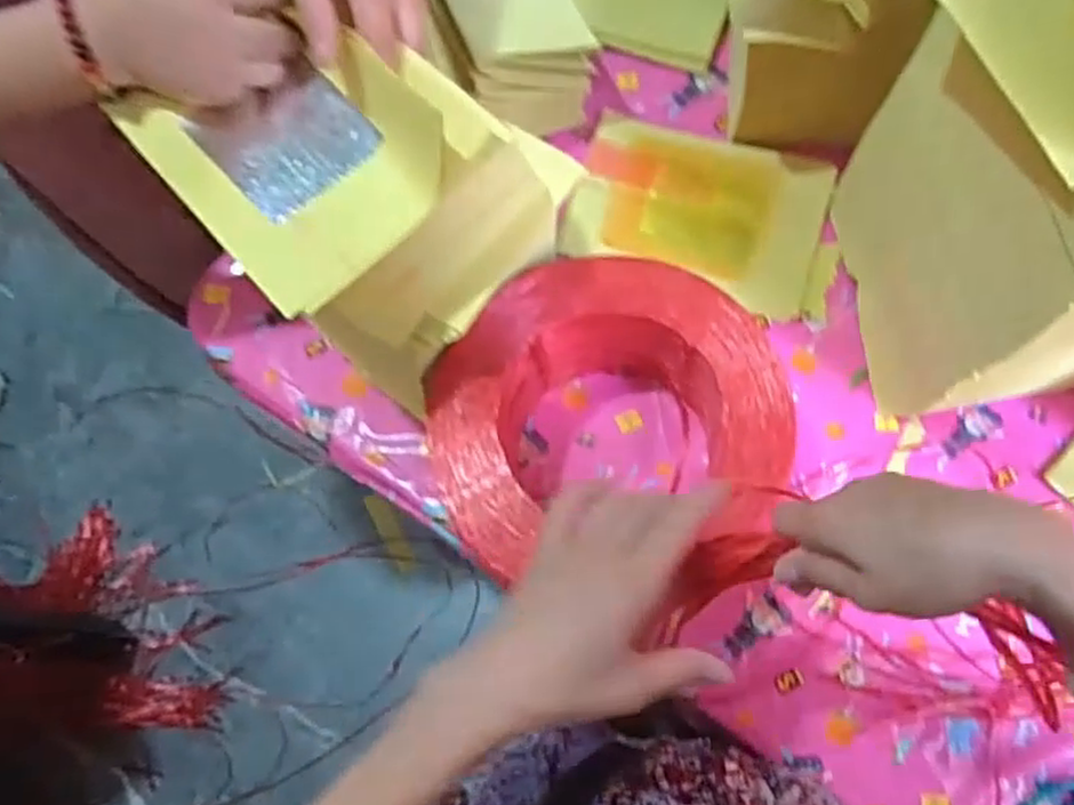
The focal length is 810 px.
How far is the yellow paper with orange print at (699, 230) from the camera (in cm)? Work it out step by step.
Opposite edges: (564, 209), (830, 281)
Physical size ≈ 26.2 cm
Size in pixels = √((830 - 564)² + (281 - 209)²) = 276 px
Depth = focal length × physical size / size in pixels = 810 × 26.2 / 276 = 76.9 cm
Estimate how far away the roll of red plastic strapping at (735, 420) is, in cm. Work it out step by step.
Opposite edges: (426, 439), (795, 439)
Physical size ≈ 28.9 cm
Size in pixels = 795 - 426 = 369 px
Depth = focal length × physical size / size in pixels = 810 × 28.9 / 369 = 63.4 cm
